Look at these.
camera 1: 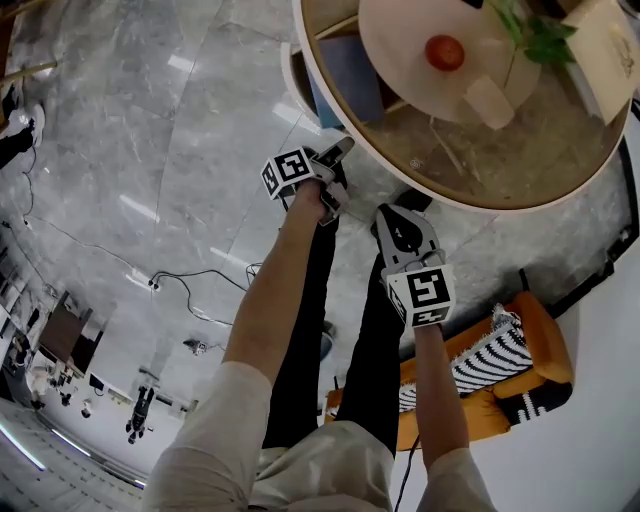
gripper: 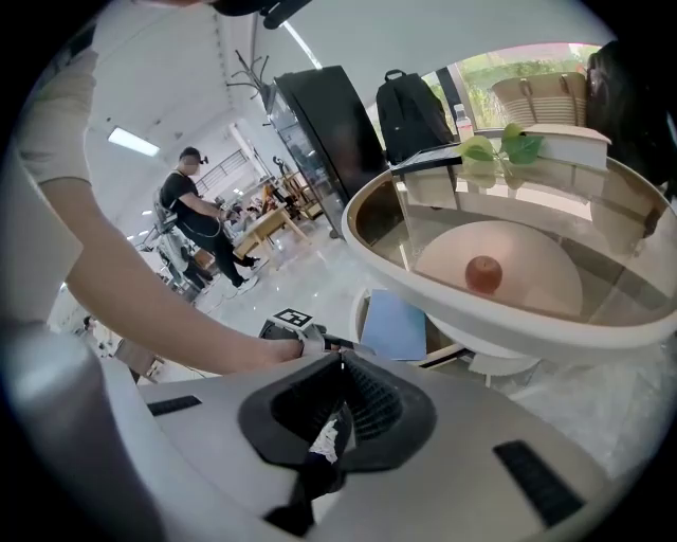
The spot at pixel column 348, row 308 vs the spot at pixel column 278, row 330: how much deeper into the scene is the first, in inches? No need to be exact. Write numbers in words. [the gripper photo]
Twenty-two inches
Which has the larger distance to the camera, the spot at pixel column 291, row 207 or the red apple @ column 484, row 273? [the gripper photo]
The spot at pixel column 291, row 207
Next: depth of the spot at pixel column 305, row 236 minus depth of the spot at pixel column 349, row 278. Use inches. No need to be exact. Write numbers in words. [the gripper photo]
Twenty-seven inches
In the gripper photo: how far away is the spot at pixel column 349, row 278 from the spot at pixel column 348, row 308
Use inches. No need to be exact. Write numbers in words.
Nine inches
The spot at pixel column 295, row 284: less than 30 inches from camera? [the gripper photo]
No
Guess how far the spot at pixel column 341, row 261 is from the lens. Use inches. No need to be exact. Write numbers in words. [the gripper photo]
Forty-four inches
